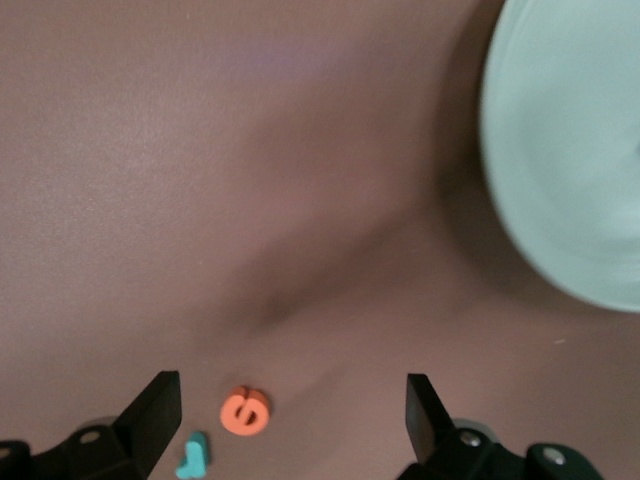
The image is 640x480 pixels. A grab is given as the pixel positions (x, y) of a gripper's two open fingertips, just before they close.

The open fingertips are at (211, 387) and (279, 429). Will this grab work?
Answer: Yes

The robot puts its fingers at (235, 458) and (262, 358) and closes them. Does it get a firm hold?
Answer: Yes

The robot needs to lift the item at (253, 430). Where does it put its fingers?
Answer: [[203, 403], [287, 415]]

